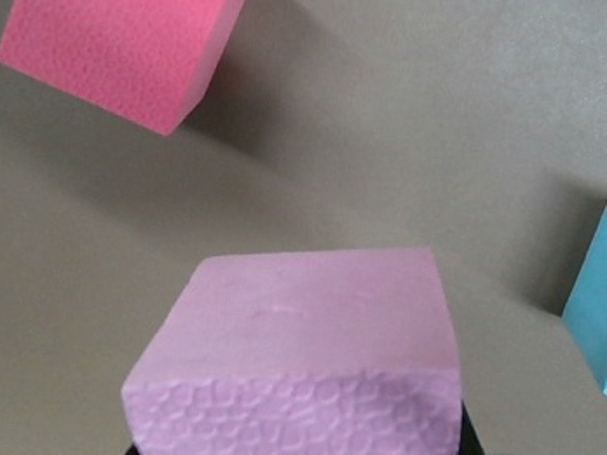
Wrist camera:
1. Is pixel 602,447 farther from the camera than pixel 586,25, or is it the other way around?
pixel 602,447
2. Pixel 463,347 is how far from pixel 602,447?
approx. 9.3 cm
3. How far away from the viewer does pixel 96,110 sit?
approx. 28.1 cm
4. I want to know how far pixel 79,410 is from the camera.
approx. 34.1 cm
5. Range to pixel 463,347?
approx. 31.2 cm
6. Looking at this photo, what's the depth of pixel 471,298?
approx. 30.2 cm
